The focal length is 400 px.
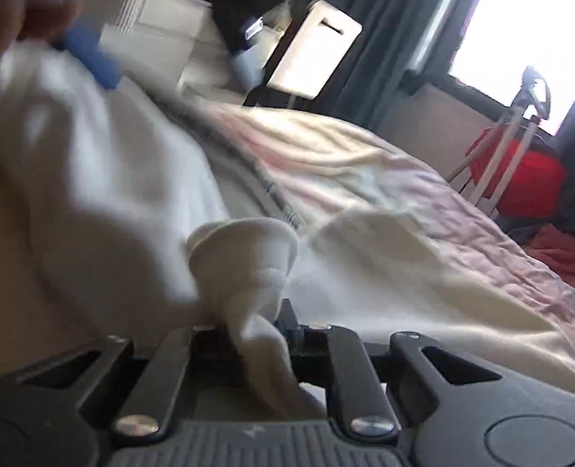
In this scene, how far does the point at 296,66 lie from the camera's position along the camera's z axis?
4.676 ft

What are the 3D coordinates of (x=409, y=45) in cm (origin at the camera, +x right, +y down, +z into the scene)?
(58.5, -86.9, 168.2)

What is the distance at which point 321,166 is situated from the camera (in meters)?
0.516

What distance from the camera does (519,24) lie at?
4.834 feet

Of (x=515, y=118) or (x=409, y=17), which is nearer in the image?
(x=515, y=118)

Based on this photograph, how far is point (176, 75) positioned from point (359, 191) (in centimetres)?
108.6

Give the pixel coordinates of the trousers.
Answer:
(244, 258)

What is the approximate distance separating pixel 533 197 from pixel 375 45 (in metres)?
1.056

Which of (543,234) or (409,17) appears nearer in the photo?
(543,234)

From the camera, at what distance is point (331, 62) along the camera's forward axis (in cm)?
151.1

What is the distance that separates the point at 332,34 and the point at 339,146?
1.011 meters

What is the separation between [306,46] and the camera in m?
1.376

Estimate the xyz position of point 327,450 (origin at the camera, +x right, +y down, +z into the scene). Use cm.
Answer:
(0.7, 3.3, 5.5)

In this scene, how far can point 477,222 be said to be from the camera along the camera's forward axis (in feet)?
1.988

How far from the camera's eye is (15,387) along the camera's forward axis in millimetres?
58

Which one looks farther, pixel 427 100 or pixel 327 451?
pixel 427 100

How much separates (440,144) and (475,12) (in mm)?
710

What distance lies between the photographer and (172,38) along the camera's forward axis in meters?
1.231
